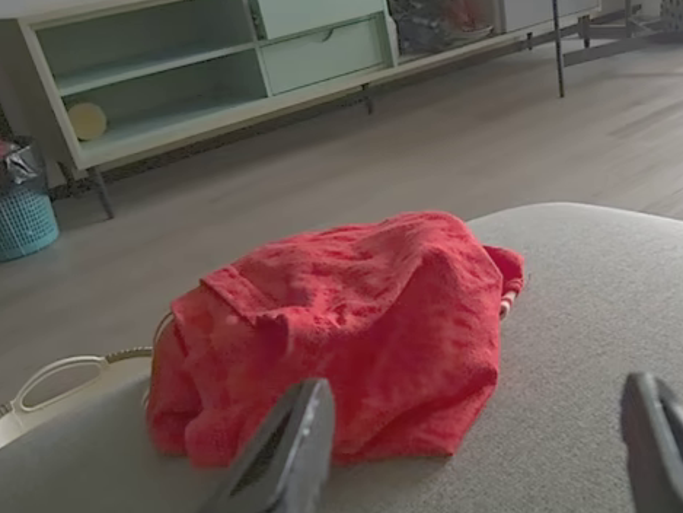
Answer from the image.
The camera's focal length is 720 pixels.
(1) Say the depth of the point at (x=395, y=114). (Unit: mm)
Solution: about 2557 mm
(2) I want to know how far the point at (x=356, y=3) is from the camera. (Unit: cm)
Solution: about 227 cm
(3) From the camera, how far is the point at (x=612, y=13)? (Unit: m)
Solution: about 3.03 m
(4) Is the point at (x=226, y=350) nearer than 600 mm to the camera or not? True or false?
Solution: true
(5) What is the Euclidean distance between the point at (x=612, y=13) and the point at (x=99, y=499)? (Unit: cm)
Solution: about 318 cm
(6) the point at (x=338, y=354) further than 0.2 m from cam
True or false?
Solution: true
